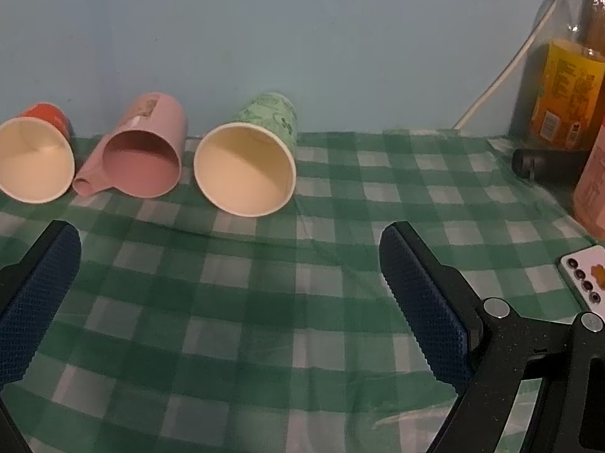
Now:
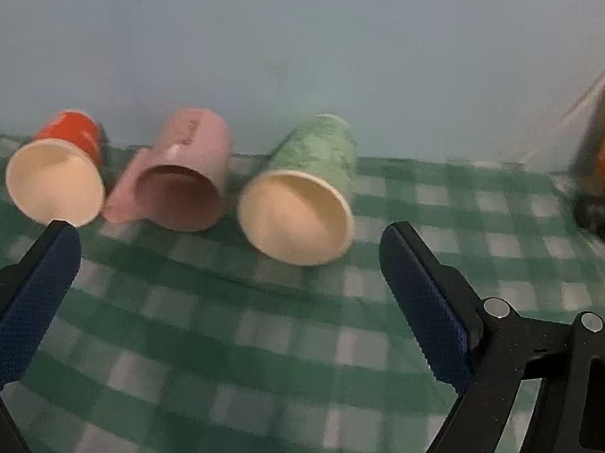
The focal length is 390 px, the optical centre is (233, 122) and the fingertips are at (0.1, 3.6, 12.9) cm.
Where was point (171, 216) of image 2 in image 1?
[135, 184]
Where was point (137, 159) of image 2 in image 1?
[102, 143]
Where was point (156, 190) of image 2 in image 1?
[121, 163]
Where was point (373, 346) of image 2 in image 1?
[329, 278]
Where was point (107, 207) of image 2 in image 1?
[77, 180]
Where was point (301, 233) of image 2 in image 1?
[253, 191]
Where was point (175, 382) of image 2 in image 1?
[148, 320]
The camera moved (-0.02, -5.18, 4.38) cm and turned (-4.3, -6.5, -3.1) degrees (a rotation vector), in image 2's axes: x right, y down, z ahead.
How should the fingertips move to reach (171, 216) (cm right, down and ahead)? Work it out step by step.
Match in image 1: (135, 184)
Lens distortion: small
With the camera's turn undone = (135, 184) rotated by (4.3, 6.5, 3.1) degrees = (179, 149)
Disparity in y = 149 − 216 = -67 px
Pixels from centre = 149 − 122 = 27 px
Depth = (focal length × move down − pixels from centre × move ahead) ÷ disparity = (390 × (-5.18) − 27 × 4.38) ÷ (-67) = (-2020.2 − 118.26) ÷ (-67) = -2138.46 ÷ (-67) = 31.9 cm
Right of the camera ≈ -5.2 cm
Down from the camera ≈ 7.9 cm
Offset = (right, down, depth) − fingertips = (-5.2, 7.9, 31.9) − (0.1, 3.6, 12.9) = (-5.3, 4.3, 19.0) cm
Would the fingertips close on that exact spot? no
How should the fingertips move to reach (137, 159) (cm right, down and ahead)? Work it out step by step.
Match in image 1: (102, 143)
Lens distortion: small
With the camera's turn undone = (102, 143) rotated by (4.3, 6.5, 3.1) degrees = (150, 108)
Disparity in y = 108 − 159 = -51 px
Pixels from centre = 108 − 122 = -14 px
Depth = (focal length × move down − pixels from centre × move ahead) ÷ disparity = (390 × (-5.18) − (-14) × 4.38) ÷ (-51) = (-2020.2 − (-61.32)) ÷ (-51) = -1958.88 ÷ (-51) = 38.4 cm
Right of the camera ≈ -9.7 cm
Down from the camera ≈ 3.8 cm
Offset = (right, down, depth) − fingertips = (-9.7, 3.8, 38.4) − (0.1, 3.6, 12.9) = (-9.8, 0.2, 25.5) cm
Would the fingertips close on that exact spot? no
